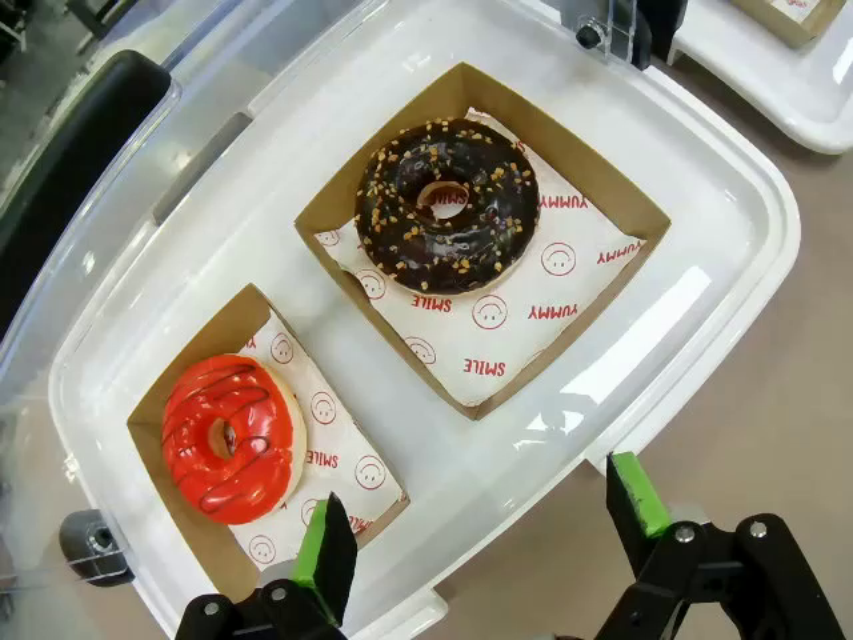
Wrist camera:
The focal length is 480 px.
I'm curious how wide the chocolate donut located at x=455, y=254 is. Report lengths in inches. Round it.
3 inches

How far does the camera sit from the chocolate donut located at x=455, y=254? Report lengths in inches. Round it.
9 inches

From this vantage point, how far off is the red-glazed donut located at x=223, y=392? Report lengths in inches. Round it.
10 inches

